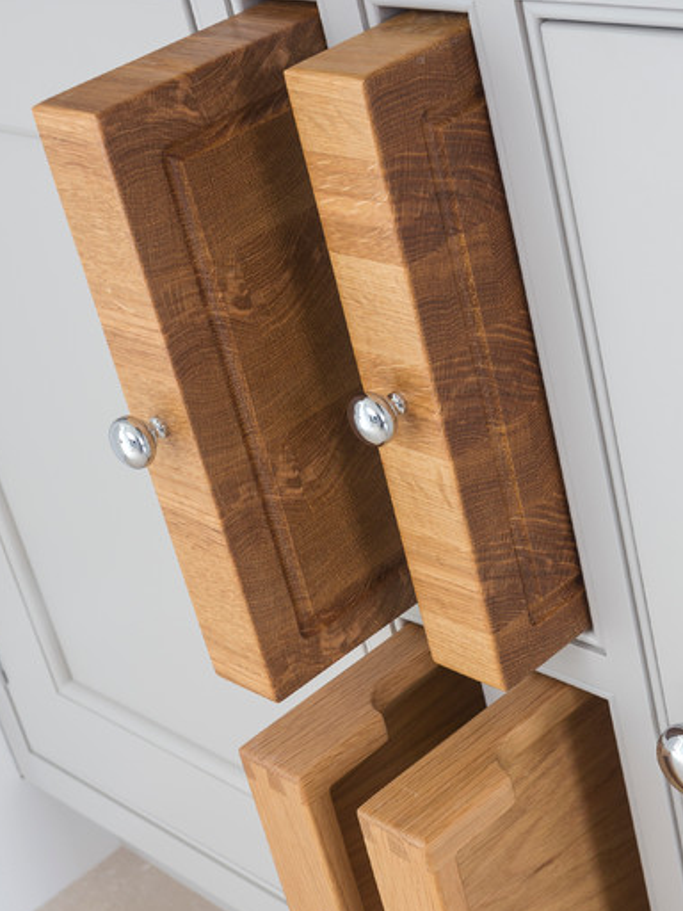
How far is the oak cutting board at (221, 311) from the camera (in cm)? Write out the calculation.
Endpoints: (169, 44), (357, 648)
Actual span ≈ 25.8 cm
Span in pixels = √((357 − 169)² + (648 − 44)²) = 633 px
Focal length ≈ 1630 px
Distance = focal length × actual span ÷ span in pixels = 1630 × 25.8 ÷ 633 = 66.4 cm
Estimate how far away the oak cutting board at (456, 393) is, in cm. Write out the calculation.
Endpoints: (371, 28), (519, 677)
Actual span ≈ 25.6 cm
Span in pixels = √((519 − 371)² + (677 − 28)²) = 666 px
Distance = focal length × actual span ÷ span in pixels = 1630 × 25.6 ÷ 666 = 62.7 cm
